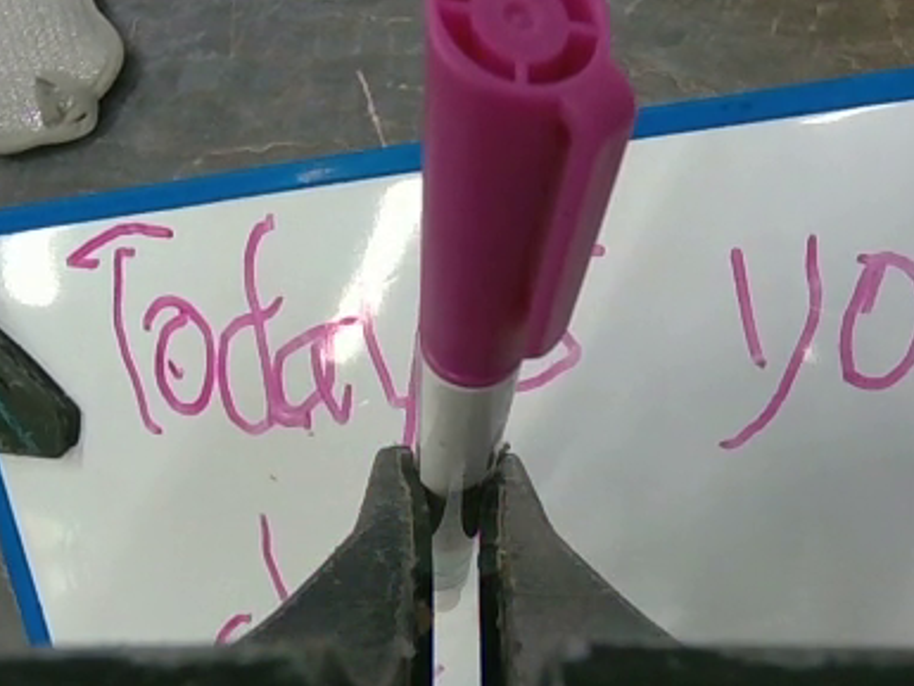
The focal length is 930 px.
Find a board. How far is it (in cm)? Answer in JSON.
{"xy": [886, 385], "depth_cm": 18.4}
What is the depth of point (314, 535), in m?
0.22
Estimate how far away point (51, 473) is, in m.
0.22
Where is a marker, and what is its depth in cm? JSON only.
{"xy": [528, 96], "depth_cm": 5.6}
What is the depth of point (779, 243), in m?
0.18
